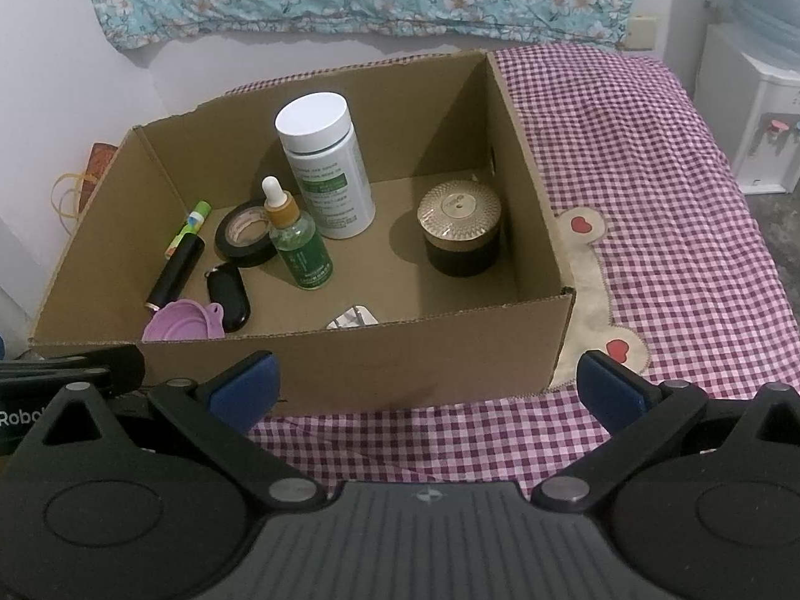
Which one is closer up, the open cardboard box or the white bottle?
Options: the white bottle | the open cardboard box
the open cardboard box

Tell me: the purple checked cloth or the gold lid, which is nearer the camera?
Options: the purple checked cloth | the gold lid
the gold lid

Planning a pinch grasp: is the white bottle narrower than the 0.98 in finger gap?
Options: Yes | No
No

